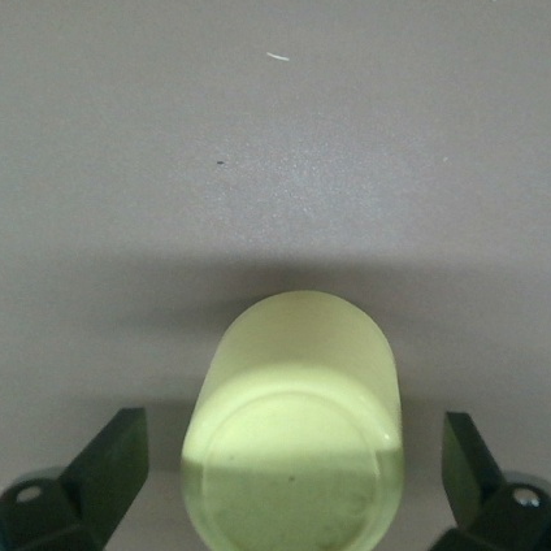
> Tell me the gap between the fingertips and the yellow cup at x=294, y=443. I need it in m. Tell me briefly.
About 0.043m from the yellow cup at x=294, y=443.
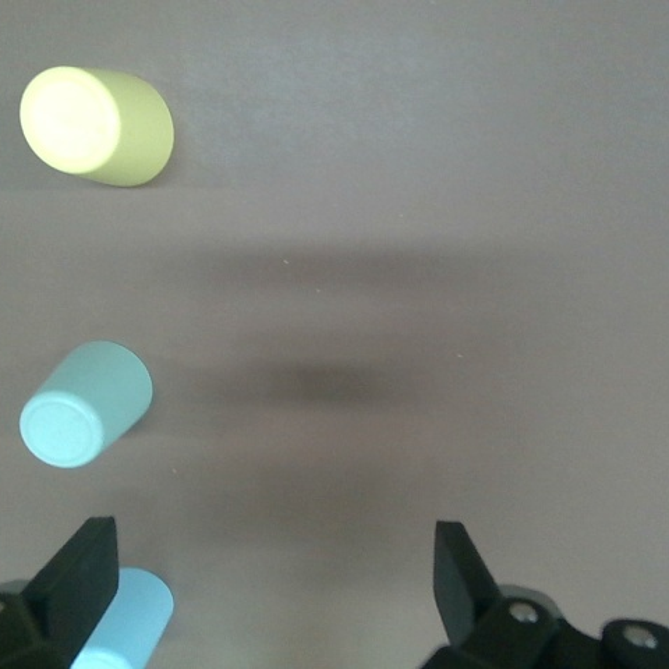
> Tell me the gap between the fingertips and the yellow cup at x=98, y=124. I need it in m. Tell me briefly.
About 0.249m from the yellow cup at x=98, y=124.
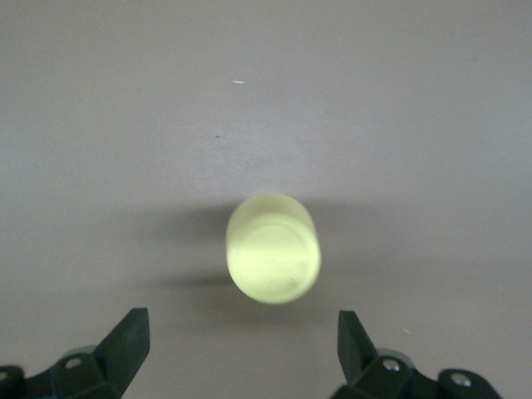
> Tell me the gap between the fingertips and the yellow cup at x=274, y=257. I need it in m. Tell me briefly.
About 0.044m from the yellow cup at x=274, y=257.
